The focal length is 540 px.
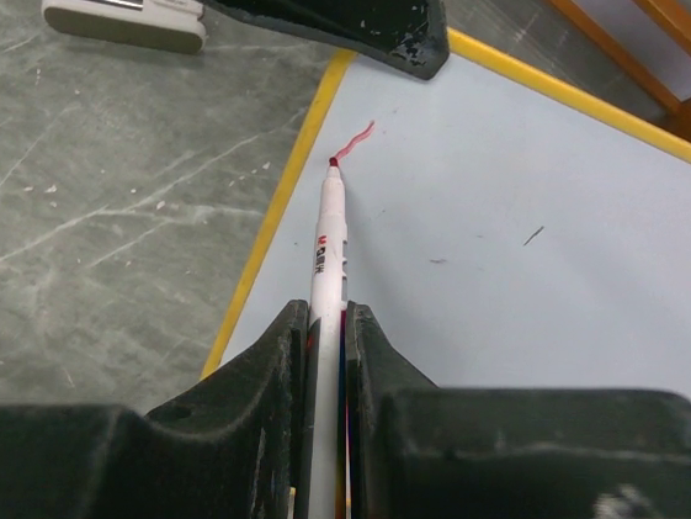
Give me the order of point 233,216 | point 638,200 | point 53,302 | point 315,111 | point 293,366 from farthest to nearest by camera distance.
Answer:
point 233,216, point 53,302, point 638,200, point 315,111, point 293,366

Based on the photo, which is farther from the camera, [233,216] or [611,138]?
[233,216]

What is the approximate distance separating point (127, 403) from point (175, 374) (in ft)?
0.108

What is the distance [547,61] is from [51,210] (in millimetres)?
470

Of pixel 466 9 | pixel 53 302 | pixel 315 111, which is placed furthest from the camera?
pixel 466 9

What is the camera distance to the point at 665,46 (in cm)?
53.8

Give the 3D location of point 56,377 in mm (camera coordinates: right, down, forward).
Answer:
(-174, 71, 322)

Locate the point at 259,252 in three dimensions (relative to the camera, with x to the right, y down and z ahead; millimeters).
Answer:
(-35, -3, 217)

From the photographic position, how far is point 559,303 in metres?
0.241

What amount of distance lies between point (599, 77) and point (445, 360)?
0.439 metres

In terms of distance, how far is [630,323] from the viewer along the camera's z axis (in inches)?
9.84

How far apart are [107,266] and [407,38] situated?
26.3 centimetres

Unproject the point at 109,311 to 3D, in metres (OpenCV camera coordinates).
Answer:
(-0.150, 0.033, 0.340)

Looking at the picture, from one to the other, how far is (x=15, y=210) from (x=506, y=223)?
0.976ft

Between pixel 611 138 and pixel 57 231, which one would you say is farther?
pixel 57 231

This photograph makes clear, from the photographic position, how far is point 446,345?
0.839 ft

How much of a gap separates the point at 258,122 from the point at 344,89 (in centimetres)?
24.3

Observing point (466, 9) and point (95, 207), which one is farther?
point (466, 9)

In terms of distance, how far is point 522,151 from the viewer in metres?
0.193

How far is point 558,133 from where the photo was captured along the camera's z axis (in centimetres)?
18.9

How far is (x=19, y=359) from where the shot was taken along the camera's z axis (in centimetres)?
31.7

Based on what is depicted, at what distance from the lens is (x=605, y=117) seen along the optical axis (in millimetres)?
186

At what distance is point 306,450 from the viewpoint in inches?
4.52
